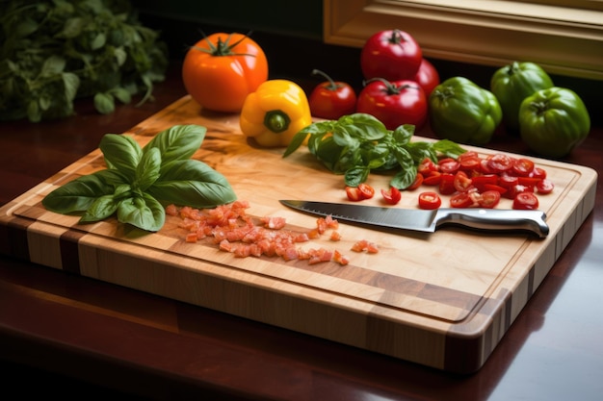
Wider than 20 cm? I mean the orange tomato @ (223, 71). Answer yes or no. no
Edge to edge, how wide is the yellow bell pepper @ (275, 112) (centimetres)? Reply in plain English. 8 cm, roughly.
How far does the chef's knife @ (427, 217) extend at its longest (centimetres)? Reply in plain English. I'd guess 26 cm.
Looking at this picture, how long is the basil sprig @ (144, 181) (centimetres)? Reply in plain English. around 18 cm
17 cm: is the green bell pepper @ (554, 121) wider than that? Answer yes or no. no
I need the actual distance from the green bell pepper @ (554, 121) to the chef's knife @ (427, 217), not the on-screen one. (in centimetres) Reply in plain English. Estimated: 23 cm.
